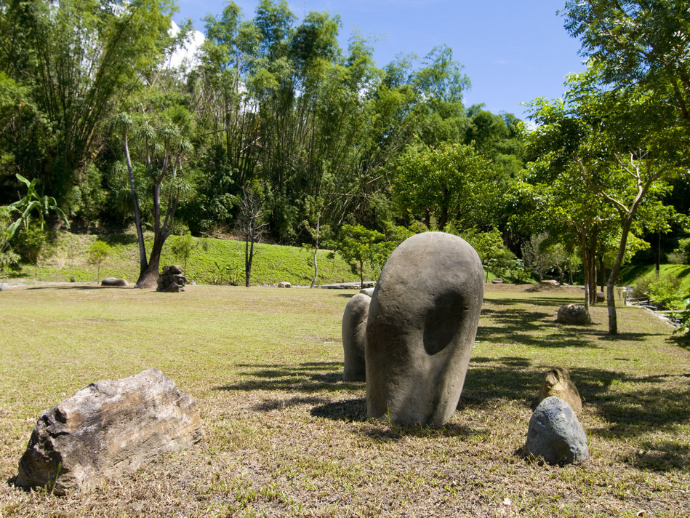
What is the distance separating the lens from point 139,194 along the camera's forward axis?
2982cm

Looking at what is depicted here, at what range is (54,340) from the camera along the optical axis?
10031mm

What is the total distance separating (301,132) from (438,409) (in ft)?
115

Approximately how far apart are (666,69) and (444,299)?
5.16 m

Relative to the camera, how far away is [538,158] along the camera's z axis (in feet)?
46.3

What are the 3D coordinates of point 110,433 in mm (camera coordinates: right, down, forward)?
(-1608, 1196, 3701)

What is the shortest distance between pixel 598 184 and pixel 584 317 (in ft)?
12.8

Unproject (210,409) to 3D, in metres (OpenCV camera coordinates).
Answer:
(-1.34, 1.50, 5.38)

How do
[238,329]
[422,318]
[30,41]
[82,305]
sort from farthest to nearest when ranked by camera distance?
[30,41] → [82,305] → [238,329] → [422,318]

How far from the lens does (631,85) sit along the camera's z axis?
850cm

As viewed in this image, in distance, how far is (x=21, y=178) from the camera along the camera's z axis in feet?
86.2

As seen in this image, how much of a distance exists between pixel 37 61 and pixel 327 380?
29.0 m

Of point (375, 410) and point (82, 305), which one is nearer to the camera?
point (375, 410)

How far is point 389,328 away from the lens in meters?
4.78

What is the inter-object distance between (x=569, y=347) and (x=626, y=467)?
7.46 metres

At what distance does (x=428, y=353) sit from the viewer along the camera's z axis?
4.85 meters

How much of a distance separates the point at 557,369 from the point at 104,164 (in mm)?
34773

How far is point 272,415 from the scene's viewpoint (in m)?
5.25

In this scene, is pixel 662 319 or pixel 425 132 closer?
pixel 662 319

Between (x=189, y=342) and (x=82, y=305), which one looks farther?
(x=82, y=305)

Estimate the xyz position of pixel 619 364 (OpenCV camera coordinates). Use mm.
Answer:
(4388, 1694, 8825)

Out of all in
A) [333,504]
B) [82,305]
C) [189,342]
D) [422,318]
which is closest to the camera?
[333,504]

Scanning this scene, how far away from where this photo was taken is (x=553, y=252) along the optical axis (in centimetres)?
3760
